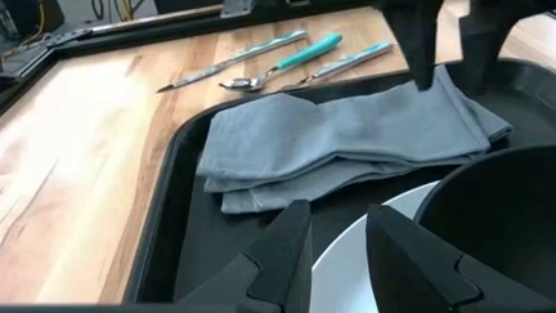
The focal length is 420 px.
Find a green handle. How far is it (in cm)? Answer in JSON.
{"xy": [308, 52], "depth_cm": 54.2}
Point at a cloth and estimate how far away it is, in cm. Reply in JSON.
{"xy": [335, 142], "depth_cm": 33.1}
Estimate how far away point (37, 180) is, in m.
0.401
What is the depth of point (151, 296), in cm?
24.5
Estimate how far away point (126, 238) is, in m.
0.315
